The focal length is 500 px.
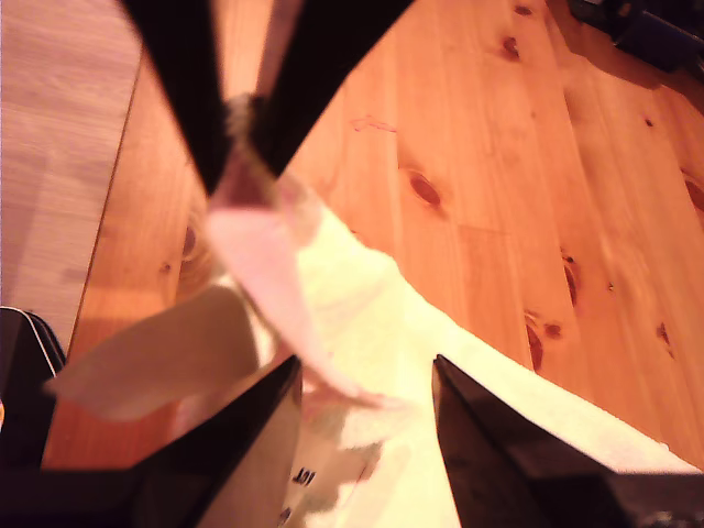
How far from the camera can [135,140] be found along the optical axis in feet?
0.974

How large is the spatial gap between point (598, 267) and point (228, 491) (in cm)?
39.0

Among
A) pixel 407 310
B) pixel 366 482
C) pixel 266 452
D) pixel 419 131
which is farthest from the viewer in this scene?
pixel 419 131

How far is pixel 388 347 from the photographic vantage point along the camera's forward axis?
29.2 cm

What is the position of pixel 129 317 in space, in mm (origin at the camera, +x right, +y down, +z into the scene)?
(-116, 27, 254)

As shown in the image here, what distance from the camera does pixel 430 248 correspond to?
13.66 inches

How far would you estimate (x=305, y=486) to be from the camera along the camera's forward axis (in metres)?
0.244

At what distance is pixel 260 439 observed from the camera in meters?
0.093

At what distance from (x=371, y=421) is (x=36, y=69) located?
4.177 feet

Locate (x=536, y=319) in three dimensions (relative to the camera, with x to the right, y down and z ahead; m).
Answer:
(0.126, 0.040, 0.356)

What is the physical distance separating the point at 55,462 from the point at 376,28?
0.230m

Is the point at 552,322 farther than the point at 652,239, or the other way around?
the point at 652,239

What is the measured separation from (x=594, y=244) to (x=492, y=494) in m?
0.371

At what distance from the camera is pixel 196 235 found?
28.5cm

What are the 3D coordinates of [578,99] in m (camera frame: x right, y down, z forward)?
(0.217, -0.163, 0.498)

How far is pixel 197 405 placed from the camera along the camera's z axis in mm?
248

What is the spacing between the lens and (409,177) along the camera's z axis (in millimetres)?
367

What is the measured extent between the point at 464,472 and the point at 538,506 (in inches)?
1.31

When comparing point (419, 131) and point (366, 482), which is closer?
point (366, 482)

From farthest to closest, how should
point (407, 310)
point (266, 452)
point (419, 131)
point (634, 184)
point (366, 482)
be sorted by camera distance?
point (634, 184), point (419, 131), point (407, 310), point (366, 482), point (266, 452)

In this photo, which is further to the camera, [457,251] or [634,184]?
[634,184]

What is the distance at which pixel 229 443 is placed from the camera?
0.086m
